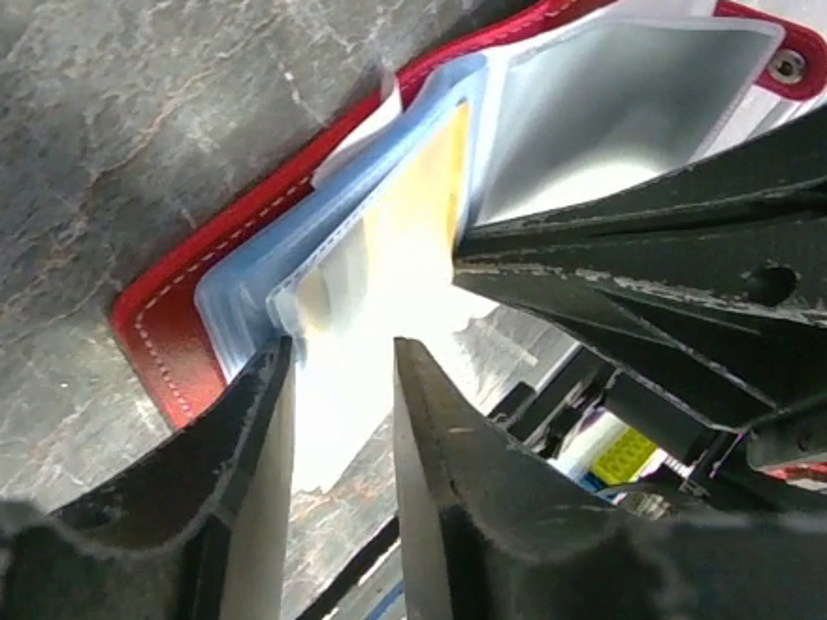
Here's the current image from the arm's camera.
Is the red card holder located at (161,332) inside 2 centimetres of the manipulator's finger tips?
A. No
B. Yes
A
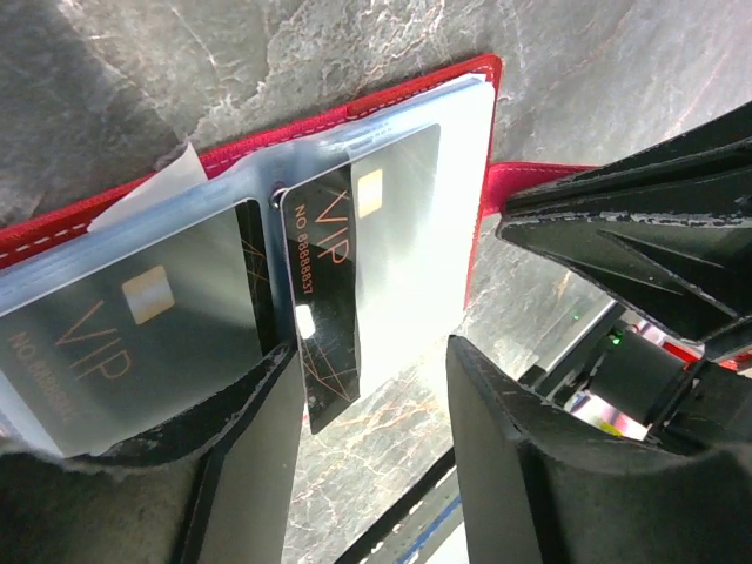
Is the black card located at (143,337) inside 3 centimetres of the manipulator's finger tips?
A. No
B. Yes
A
